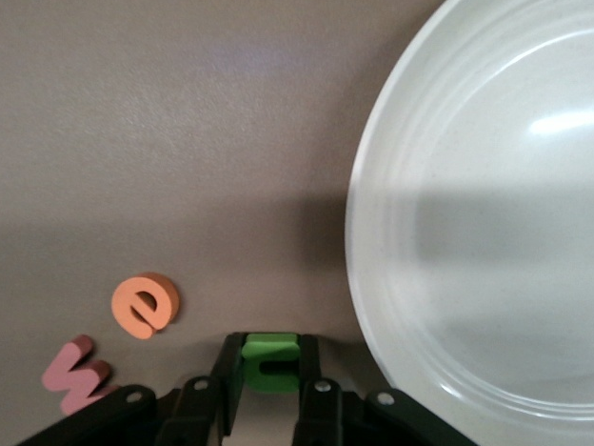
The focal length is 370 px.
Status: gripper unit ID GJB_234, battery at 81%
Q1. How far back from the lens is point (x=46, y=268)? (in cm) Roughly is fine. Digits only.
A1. 16

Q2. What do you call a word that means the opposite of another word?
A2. An antonym

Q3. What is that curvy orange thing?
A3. It's a letter shape that looks like a lowercase e.

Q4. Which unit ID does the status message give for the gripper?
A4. GJB_234

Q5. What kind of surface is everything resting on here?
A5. A plain greyish-brown surface

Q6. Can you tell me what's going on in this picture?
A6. A black gripper is holding a green piece at the bottom of the view. Two loose letter shapes lie to the left, and a round white dish takes up much of the right side. Soft shadows fall across the scene.

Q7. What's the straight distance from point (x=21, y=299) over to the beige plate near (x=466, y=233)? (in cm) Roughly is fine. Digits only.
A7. 19

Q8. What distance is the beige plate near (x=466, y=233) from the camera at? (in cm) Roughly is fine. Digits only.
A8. 14

